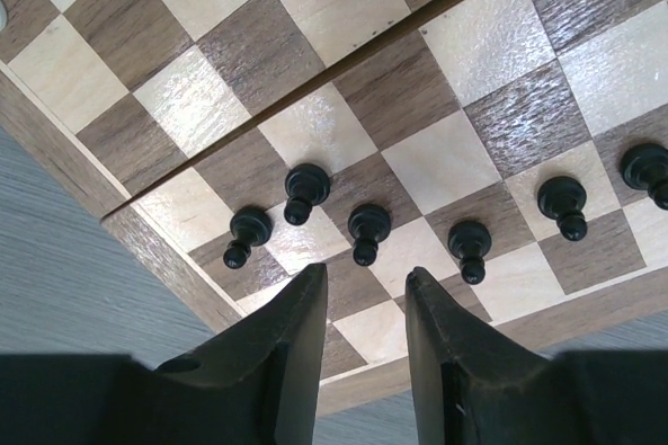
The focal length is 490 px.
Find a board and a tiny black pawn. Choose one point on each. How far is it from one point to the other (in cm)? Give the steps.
Board: pixel (588, 60), depth ~ 14.1 cm
Tiny black pawn: pixel (469, 238), depth ~ 17.2 cm
Offset in the image plane ~ 6.1 cm
Depth offset = 17.2 - 14.1 = 3.1 cm
Distance = sqrt(offset in the image plane**2 + depth offset**2) = sqrt(6.1**2 + 3.1**2) = 6.8 cm
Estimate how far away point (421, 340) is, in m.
0.095
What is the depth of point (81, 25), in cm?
15.0
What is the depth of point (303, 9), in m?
0.141
